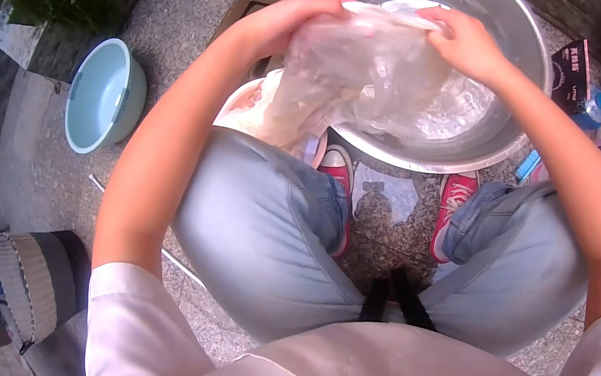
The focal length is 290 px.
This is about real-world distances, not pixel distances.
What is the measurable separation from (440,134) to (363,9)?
371mm

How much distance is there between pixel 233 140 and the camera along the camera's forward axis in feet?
0.963

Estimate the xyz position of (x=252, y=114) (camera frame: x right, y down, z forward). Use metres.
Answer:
(-0.098, -0.145, 0.558)

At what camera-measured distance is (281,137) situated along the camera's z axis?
533 mm

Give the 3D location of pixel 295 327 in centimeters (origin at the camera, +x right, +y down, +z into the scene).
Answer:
(-1.1, 16.6, 31.9)

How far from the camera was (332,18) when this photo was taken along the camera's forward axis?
0.815 ft

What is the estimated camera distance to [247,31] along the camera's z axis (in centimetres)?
24.1

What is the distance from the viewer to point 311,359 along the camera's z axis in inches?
8.22

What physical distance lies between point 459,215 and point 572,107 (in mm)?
357

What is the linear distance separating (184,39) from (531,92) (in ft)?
3.044

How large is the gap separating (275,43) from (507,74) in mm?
239

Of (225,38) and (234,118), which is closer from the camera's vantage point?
(225,38)

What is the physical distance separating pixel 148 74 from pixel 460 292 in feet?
3.282

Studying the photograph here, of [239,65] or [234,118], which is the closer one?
[239,65]

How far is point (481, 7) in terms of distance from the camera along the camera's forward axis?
49.5 cm

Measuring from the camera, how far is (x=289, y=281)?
31.0 cm

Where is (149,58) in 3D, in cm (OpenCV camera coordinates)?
(-54.1, -43.8, 82.8)

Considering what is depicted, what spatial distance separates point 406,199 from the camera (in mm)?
640

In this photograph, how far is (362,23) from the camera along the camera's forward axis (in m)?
0.261

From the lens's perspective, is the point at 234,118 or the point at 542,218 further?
the point at 234,118

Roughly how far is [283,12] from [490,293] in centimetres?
38.2
